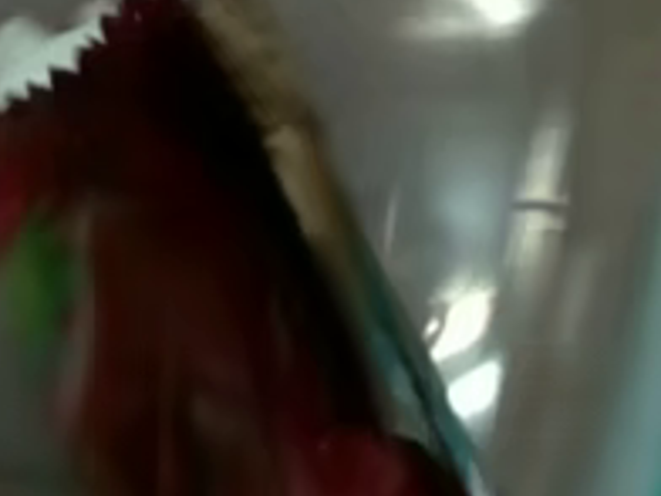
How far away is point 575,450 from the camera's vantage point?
29.8 centimetres

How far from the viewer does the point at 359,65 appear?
1.012ft

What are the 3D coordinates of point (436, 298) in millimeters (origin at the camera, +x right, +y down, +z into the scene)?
(28, 14, 307)

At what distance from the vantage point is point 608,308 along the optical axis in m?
0.299

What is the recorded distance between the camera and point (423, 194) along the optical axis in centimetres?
30.8

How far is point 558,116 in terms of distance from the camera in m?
0.305

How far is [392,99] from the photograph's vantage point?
0.308 meters

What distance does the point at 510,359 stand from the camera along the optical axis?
30.4 centimetres

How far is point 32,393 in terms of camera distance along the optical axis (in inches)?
12.02

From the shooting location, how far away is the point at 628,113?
221 mm
